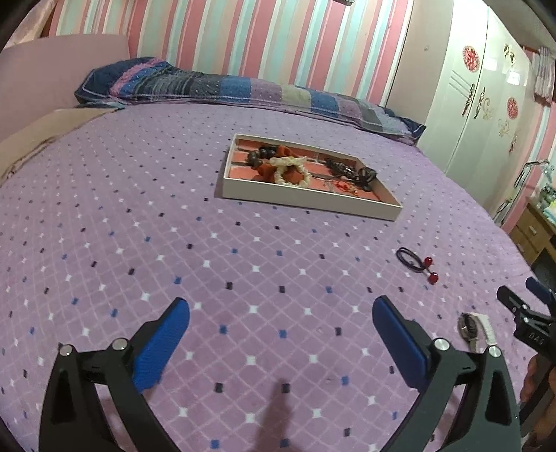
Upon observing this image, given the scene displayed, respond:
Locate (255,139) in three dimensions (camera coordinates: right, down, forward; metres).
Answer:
(-0.053, -0.209, 0.507)

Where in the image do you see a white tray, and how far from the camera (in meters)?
(308,203), 0.353 meters

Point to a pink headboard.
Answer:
[55,74]

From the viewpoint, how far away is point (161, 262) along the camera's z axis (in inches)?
8.32

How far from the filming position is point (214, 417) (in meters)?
0.12

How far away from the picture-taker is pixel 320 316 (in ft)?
0.67

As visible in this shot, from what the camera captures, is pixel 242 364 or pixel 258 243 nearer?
pixel 242 364

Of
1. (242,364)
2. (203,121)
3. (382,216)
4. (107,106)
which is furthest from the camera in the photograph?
(107,106)

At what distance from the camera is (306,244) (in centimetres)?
28.5

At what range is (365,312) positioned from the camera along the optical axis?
21.3cm

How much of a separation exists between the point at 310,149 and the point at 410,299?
0.42m

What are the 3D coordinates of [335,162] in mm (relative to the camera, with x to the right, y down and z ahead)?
(143, -157, 524)

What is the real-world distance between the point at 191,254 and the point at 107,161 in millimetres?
354

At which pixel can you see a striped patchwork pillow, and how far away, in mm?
[243, 89], 984 mm

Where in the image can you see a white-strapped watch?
(474, 329)

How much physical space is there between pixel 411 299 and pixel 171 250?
299 mm

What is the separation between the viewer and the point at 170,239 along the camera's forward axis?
242 mm

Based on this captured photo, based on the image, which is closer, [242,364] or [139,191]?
[242,364]

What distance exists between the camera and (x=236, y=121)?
2.373 ft

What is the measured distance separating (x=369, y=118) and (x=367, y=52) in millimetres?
801

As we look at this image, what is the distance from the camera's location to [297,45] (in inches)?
50.86
